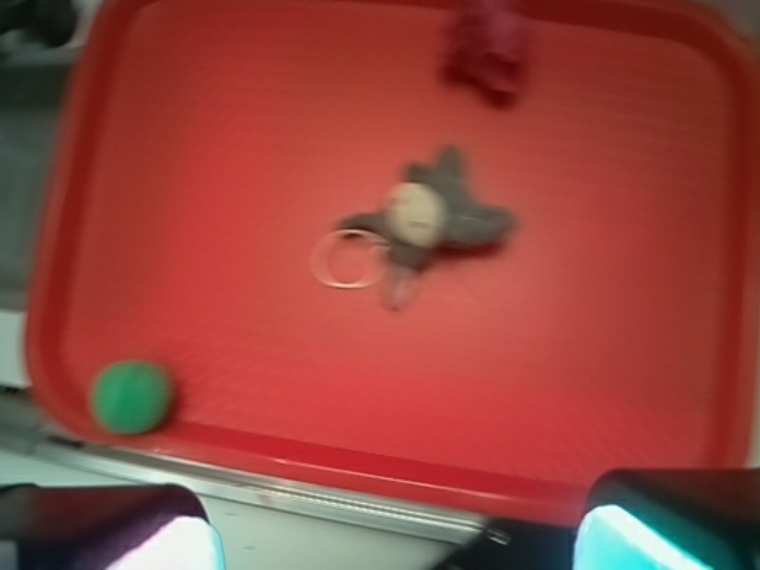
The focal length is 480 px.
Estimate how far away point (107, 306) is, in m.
0.293
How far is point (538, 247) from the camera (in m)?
0.278
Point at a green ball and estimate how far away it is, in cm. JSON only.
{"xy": [130, 393], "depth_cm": 25.6}
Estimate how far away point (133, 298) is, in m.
0.292
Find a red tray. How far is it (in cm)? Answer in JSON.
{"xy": [244, 116], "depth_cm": 29.4}
